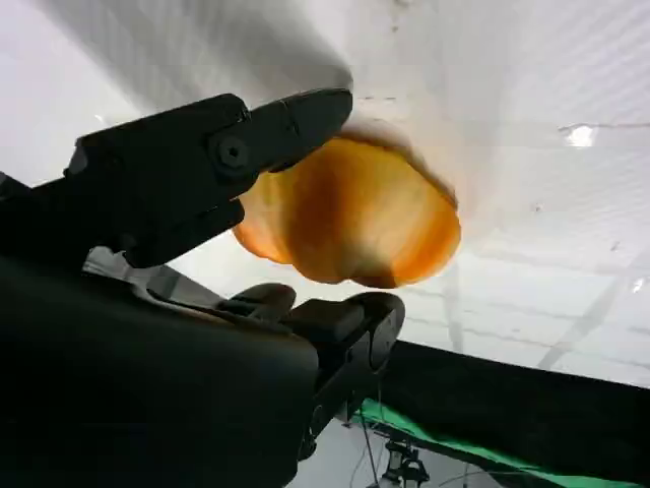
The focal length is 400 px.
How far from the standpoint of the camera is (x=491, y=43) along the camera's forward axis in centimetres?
10.6

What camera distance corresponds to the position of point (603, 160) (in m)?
0.131

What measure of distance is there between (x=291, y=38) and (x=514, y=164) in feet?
0.294

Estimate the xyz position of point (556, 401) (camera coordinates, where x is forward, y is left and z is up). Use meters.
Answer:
(0.549, -0.321, -0.214)

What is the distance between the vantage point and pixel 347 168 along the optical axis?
0.137 m

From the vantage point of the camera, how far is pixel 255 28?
124 millimetres

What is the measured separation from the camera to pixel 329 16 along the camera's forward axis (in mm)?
113

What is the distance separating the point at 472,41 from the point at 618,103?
0.150ft

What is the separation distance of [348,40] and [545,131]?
69 millimetres

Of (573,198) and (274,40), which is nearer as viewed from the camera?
(274,40)

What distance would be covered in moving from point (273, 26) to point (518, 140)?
3.48 inches

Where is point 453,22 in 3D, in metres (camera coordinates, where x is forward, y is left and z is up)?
(0.104, -0.034, 0.059)

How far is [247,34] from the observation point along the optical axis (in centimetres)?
12.7

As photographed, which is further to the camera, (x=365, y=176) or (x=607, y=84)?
(x=365, y=176)

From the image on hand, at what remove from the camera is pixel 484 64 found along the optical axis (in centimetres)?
11.2

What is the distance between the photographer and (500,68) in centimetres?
11.2

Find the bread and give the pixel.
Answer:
(350,214)
